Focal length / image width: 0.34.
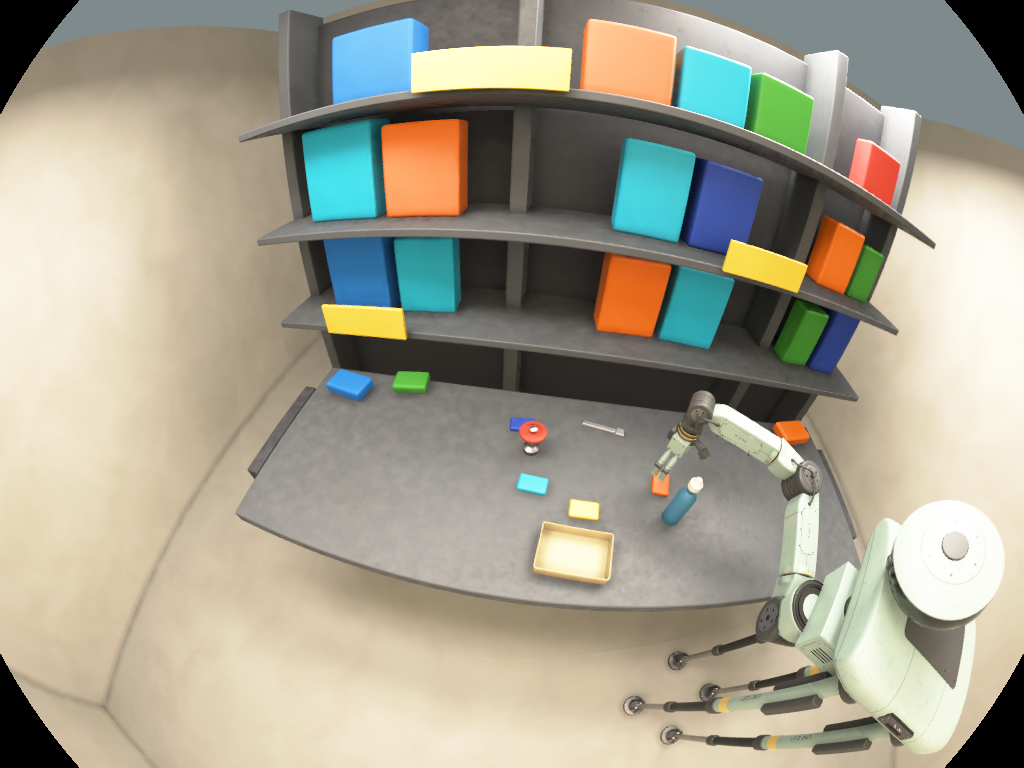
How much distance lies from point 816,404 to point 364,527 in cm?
344.5

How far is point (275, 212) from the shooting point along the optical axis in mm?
2028

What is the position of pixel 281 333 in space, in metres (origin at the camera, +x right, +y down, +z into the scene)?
(-1.905, -0.417, 2.429)

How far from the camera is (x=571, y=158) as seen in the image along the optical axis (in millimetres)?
1103

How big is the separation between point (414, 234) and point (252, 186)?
1.966 metres

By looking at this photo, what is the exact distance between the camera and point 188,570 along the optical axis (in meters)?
1.186

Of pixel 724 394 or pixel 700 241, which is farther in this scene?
pixel 724 394

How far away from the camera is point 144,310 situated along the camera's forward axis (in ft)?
3.649

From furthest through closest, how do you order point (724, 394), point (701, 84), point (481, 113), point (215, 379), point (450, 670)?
1. point (215, 379)
2. point (724, 394)
3. point (450, 670)
4. point (481, 113)
5. point (701, 84)

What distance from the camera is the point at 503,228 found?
0.943 meters

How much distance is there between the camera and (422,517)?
93.0 cm

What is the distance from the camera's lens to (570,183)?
3.836 feet

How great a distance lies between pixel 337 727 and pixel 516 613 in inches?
40.04

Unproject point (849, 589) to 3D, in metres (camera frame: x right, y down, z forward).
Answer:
(0.670, 0.408, 0.367)

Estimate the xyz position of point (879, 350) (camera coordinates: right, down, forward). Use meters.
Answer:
(2.712, -0.247, 1.532)

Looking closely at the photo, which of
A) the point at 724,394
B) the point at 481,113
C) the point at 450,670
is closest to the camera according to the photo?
the point at 481,113

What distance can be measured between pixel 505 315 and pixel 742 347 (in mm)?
1005

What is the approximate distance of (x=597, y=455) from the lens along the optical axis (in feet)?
3.706

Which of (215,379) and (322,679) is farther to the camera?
(215,379)

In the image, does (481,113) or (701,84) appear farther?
(481,113)

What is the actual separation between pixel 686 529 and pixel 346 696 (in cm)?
154.5

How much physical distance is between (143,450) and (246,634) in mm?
1177

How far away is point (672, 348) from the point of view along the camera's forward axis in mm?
1195
